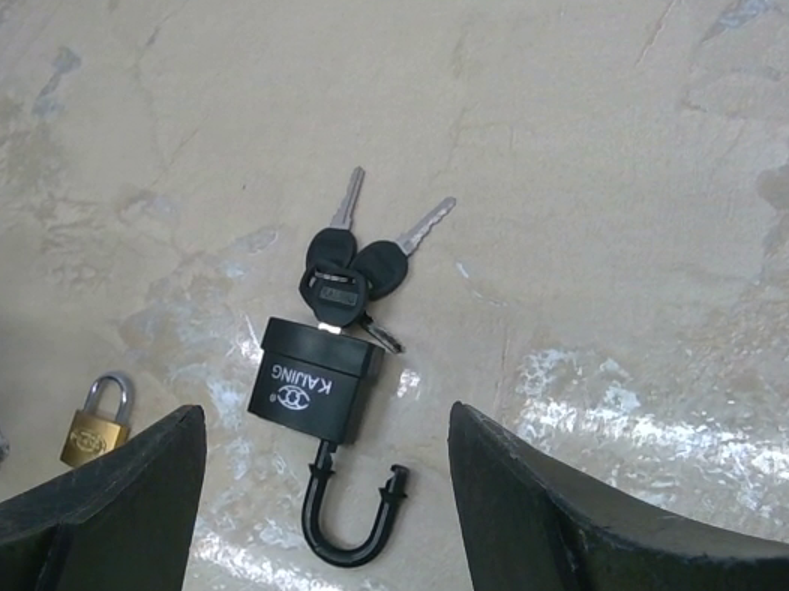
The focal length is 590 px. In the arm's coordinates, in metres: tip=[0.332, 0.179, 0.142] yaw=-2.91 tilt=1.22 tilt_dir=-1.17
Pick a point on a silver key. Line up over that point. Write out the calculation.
Silver key: pixel (410, 239)
Going straight down, the gripper lands at: (446, 467)
Offset right in the picture ≈ -0.009 m
Offset up in the picture ≈ 0.110 m
Picture right, in the arm's axes = (cos(yaw), sin(yaw)) = (cos(-2.91), sin(-2.91)) = (-0.973, -0.230)
Picture up, in the arm's axes = (-sin(yaw), cos(yaw)) = (0.230, -0.973)
Move = offset right * picture right + offset up * picture up = -0.009 * (-0.973, -0.230) + 0.110 * (0.230, -0.973) = (0.034, -0.105) m
Goal = tip + move = (0.332, 0.179) + (0.034, -0.105) = (0.366, 0.074) m
Length of the move = sqrt(0.034^2 + (-0.105)^2) = 0.110 m
Lined up already (within 0.02 m)? 0.110 >= 0.02, so no
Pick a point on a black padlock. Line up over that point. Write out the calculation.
Black padlock: pixel (315, 374)
Going straight down, the gripper lands at: (446, 467)
Offset right in the picture ≈ -0.049 m
Offset up in the picture ≈ 0.040 m
Picture right, in the arm's axes = (cos(yaw), sin(yaw)) = (cos(-2.91), sin(-2.91)) = (-0.973, -0.230)
Picture up, in the arm's axes = (-sin(yaw), cos(yaw)) = (0.230, -0.973)
Move = offset right * picture right + offset up * picture up = -0.049 * (-0.973, -0.230) + 0.040 * (0.230, -0.973) = (0.057, -0.028) m
Goal = tip + move = (0.332, 0.179) + (0.057, -0.028) = (0.389, 0.151) m
Length of the move = sqrt(0.057^2 + (-0.028)^2) = 0.064 m
Lined up already (within 0.02 m)? 0.064 >= 0.02, so no
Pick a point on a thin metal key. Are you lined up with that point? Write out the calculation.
Thin metal key: pixel (333, 246)
Going straight down, the gripper lands at: (446, 467)
Offset right in the picture ≈ -0.048 m
Offset up in the picture ≈ 0.111 m
Picture right, in the arm's axes = (cos(yaw), sin(yaw)) = (cos(-2.91), sin(-2.91)) = (-0.973, -0.230)
Picture up, in the arm's axes = (-sin(yaw), cos(yaw)) = (0.230, -0.973)
Move = offset right * picture right + offset up * picture up = -0.048 * (-0.973, -0.230) + 0.111 * (0.230, -0.973) = (0.072, -0.097) m
Goal = tip + move = (0.332, 0.179) + (0.072, -0.097) = (0.404, 0.082) m
Length of the move = sqrt(0.072^2 + (-0.097)^2) = 0.121 m
Lined up (within 0.02 m)? 0.121 >= 0.02, so no
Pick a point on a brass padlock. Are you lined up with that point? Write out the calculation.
Brass padlock: pixel (96, 435)
Going straight down, the gripper lands at: (446, 467)
Offset right in the picture ≈ -0.192 m
Offset up in the picture ≈ 0.024 m
Picture right, in the arm's axes = (cos(yaw), sin(yaw)) = (cos(-2.91), sin(-2.91)) = (-0.973, -0.230)
Picture up, in the arm's axes = (-sin(yaw), cos(yaw)) = (0.230, -0.973)
Move = offset right * picture right + offset up * picture up = -0.192 * (-0.973, -0.230) + 0.024 * (0.230, -0.973) = (0.192, 0.021) m
Goal = tip + move = (0.332, 0.179) + (0.192, 0.021) = (0.524, 0.200) m
Length of the move = sqrt(0.192^2 + 0.021^2) = 0.193 m
Lined up (within 0.02 m)? 0.193 >= 0.02, so no
